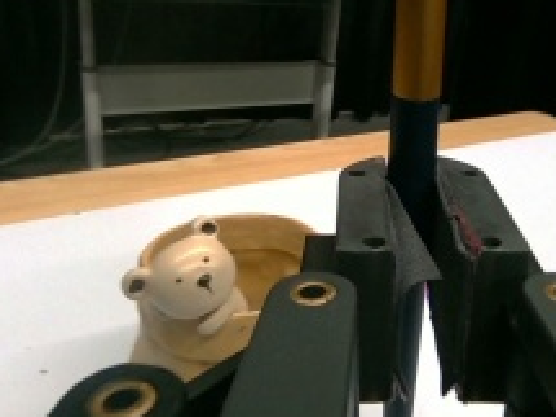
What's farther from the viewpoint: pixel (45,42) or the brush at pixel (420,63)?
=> Pixel (45,42).
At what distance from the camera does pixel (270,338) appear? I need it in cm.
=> 6.5 cm.
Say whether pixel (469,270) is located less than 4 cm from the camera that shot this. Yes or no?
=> No.
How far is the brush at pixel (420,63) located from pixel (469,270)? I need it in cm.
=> 3.6 cm.
